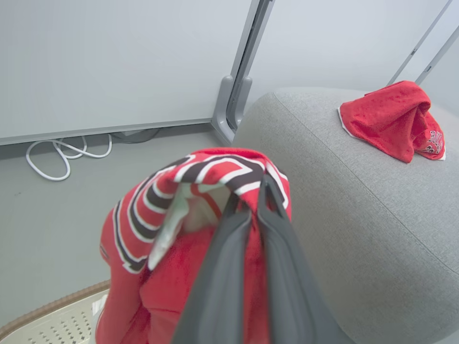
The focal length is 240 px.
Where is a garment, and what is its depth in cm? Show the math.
Pixel: (387, 119)
Opposite edges: (377, 90), (405, 162)
Apparent size = sqrt((405 - 377)**2 + (162 - 90)**2) = 77 px
Real size ~ 13.5 cm
Distance from the camera = focal length * real size / apparent size = 240 * 13.5 / 77 = 42.1 cm
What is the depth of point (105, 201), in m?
0.552
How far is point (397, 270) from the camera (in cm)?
32.3
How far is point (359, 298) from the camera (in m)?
0.365
